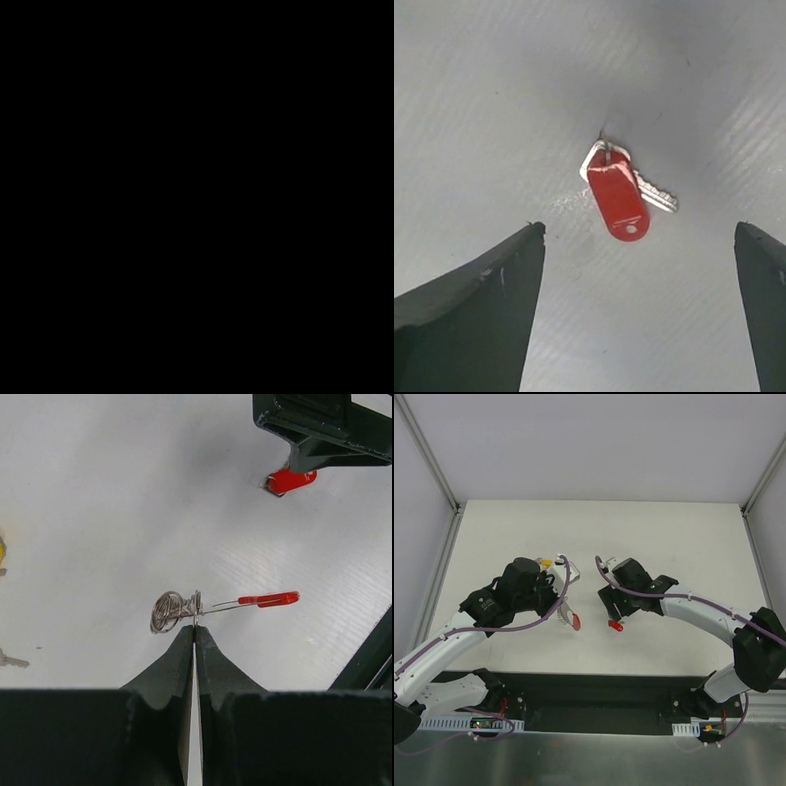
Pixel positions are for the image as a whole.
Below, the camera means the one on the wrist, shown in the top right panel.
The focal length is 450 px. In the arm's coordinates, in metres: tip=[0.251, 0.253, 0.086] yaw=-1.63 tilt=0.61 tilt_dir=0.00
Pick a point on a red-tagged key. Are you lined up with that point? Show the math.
Red-tagged key: at (617, 200)
Where the gripper would land if lowered vertically: (647, 173)
Offset right in the image ≈ -0.014 m
Offset up in the image ≈ -0.012 m
Image right, in the arm's axes = (cos(yaw), sin(yaw)) = (cos(-1.63), sin(-1.63)) = (-0.059, -0.998)
Image up, in the arm's axes = (-sin(yaw), cos(yaw)) = (0.998, -0.059)
Move = offset right * image right + offset up * image up = -0.014 * (-0.059, -0.998) + (-0.012) * (0.998, -0.059) = (-0.011, 0.015) m
Goal = tip + move = (0.251, 0.253) + (-0.011, 0.015) = (0.240, 0.268) m
Length of the move = sqrt((-0.011)^2 + 0.015^2) = 0.019 m
Lined up (within 0.02 m)? 0.019 < 0.02, so yes
